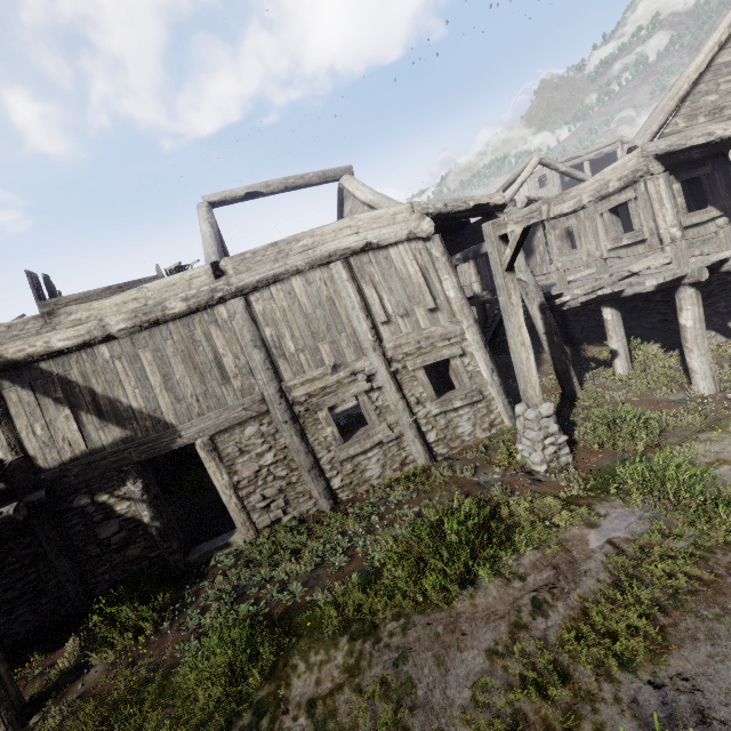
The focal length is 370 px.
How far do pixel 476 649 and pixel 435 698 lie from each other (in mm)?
675

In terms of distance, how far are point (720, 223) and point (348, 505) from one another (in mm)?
10082

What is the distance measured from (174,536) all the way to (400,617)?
518cm

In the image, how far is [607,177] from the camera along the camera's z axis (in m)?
11.4

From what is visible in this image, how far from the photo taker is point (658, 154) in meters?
9.84

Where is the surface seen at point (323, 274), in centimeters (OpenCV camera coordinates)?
(-93, -202, 813)

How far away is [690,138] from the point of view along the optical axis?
902cm

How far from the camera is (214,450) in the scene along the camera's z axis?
7625 millimetres

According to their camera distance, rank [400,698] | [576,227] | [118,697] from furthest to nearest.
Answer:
[576,227]
[118,697]
[400,698]

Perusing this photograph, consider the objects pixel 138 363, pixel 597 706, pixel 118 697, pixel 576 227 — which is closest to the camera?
pixel 597 706

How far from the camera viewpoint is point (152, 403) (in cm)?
740

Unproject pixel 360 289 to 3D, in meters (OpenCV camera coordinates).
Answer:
(-0.12, -1.73, 8.32)

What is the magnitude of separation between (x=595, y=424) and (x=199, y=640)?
27.6 feet

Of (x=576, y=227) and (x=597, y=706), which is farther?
(x=576, y=227)

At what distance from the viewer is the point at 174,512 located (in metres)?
10.5

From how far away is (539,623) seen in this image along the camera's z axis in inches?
164

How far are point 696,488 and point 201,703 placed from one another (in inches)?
273

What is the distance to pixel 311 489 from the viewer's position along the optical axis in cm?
808

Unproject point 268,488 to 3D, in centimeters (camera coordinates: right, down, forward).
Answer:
(-209, 265, 790)

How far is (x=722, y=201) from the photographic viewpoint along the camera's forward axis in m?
10.5

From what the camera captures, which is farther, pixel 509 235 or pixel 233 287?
pixel 509 235

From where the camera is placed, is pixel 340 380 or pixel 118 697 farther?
pixel 340 380

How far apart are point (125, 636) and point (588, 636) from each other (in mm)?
6753
